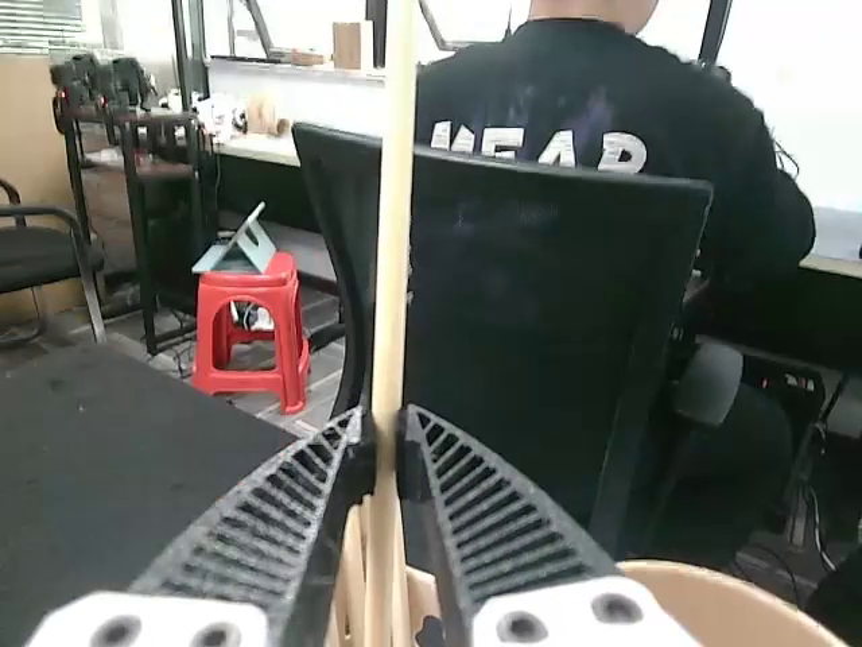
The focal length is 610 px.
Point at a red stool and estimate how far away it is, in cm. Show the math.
Pixel: (274, 289)
Opposite edges: (197, 327), (302, 333)
Span in pixels = sqrt((302 - 197)^2 + (333 - 327)^2) = 105 px
True span ≈ 29.0 cm
Distance = focal length * true span / span in pixels = 610 * 29.0 / 105 = 168.5 cm
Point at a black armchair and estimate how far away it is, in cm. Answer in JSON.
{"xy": [37, 255], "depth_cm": 167.5}
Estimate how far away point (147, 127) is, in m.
1.86
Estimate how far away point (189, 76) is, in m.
2.07
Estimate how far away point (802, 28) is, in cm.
153.7
